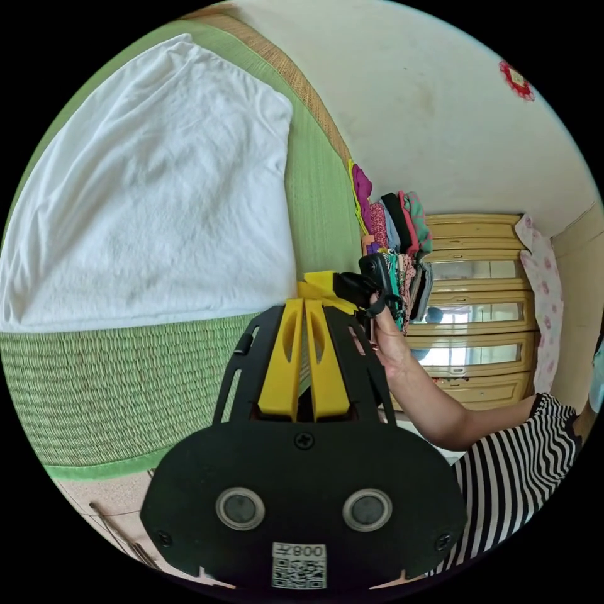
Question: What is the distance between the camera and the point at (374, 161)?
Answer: 83.9 cm.

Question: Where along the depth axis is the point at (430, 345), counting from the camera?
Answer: 134.9 cm.

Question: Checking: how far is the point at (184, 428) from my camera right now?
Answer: 10.7 cm.

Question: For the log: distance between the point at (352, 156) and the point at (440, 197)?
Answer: 87.6 cm.

